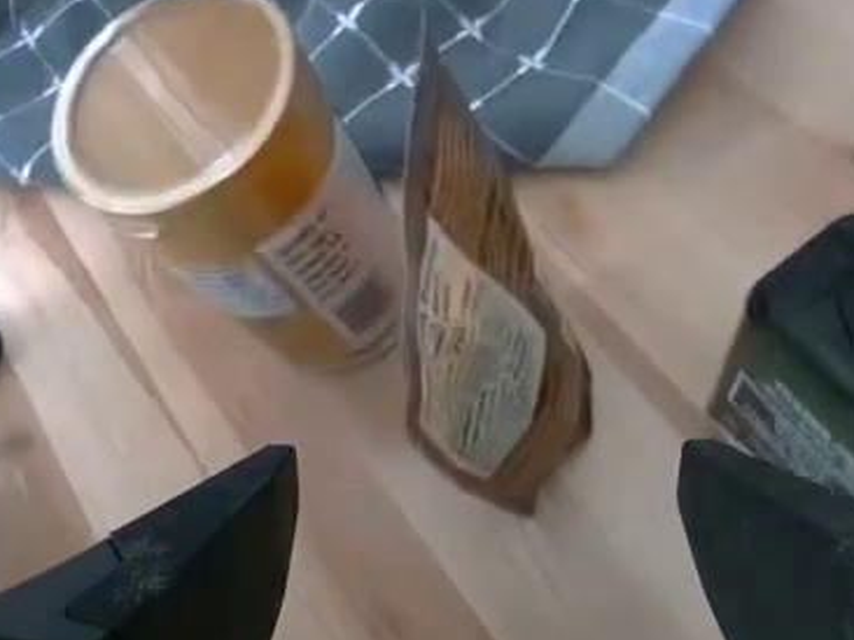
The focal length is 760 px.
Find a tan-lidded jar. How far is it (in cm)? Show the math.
Location: (199, 141)
Edge pixels: (144, 242), (342, 132)
Span in the image = √((342 - 144)² + (242 - 132)²) = 227 px
Physical span ≈ 5.1 cm
Depth = focal length · physical span / span in the image = 760 · 5.1 / 227 = 17.1 cm
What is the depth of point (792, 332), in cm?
14.3
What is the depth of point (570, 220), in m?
0.253
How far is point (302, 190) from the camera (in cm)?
16.7
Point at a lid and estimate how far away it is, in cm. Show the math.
Location: (173, 99)
Edge pixels: (59, 168), (287, 26)
Span in the image = √((287 - 59)² + (168 - 26)²) = 269 px
Physical span ≈ 5.7 cm
Depth = focal length · physical span / span in the image = 760 · 5.7 / 269 = 16.1 cm
